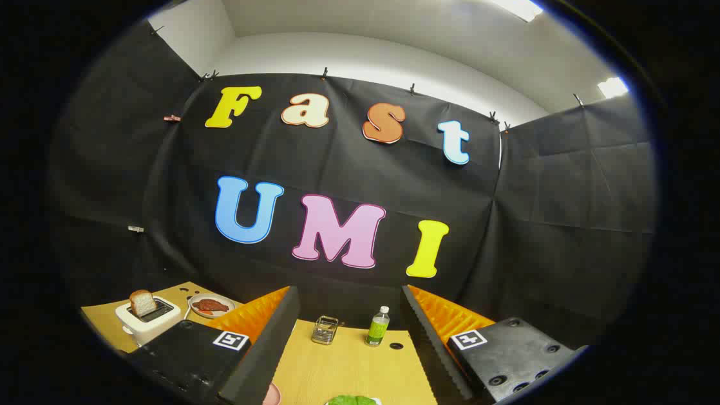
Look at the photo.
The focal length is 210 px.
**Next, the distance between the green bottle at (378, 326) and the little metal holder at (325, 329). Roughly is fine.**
18 centimeters

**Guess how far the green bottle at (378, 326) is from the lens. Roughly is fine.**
60 centimeters

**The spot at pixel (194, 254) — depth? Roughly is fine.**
75 centimeters

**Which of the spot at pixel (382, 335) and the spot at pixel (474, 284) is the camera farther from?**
the spot at pixel (474, 284)

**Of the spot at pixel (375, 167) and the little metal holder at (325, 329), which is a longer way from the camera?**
the spot at pixel (375, 167)

